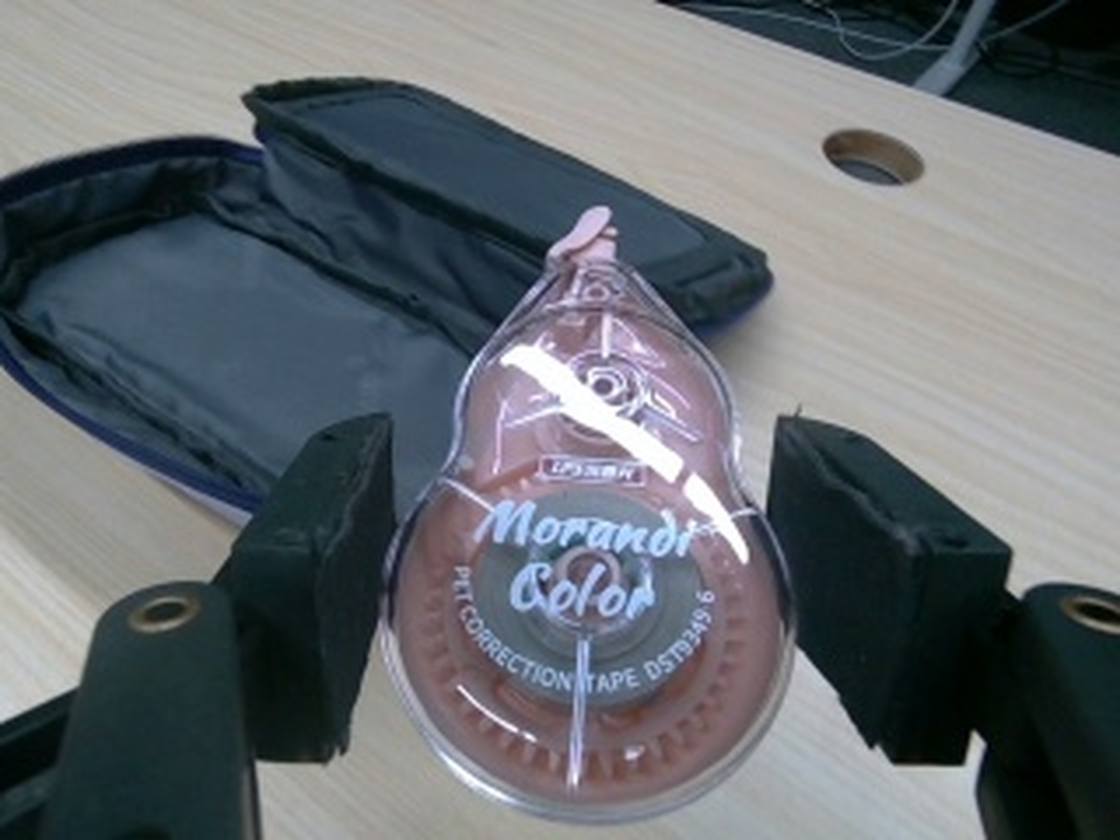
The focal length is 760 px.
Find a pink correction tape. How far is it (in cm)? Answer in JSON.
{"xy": [586, 610], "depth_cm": 7.7}
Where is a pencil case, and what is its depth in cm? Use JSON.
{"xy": [225, 292], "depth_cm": 27.8}
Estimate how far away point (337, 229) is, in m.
0.292
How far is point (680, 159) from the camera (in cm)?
36.5
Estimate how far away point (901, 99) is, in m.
0.415
